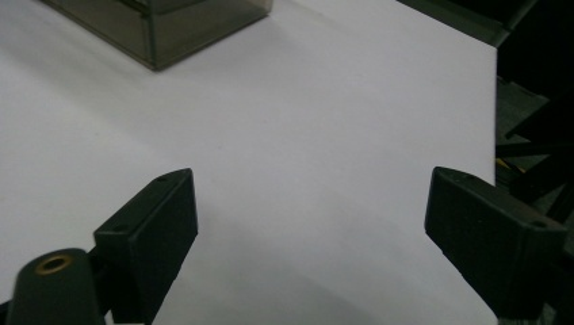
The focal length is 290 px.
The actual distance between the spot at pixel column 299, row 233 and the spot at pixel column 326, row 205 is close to 2.3 cm.
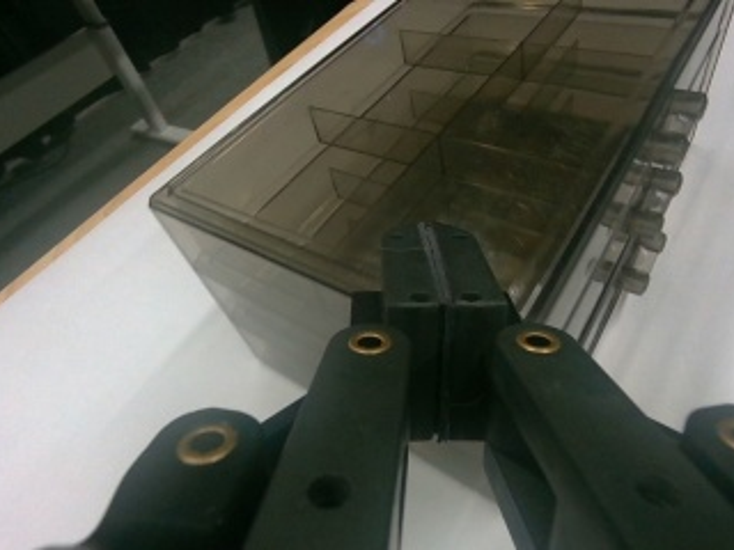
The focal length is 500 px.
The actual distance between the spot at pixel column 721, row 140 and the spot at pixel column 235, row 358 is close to 29.3 cm.
